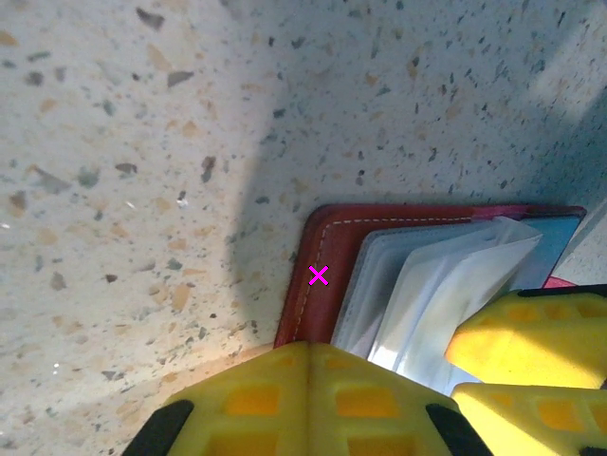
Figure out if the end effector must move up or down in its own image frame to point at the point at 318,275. Up
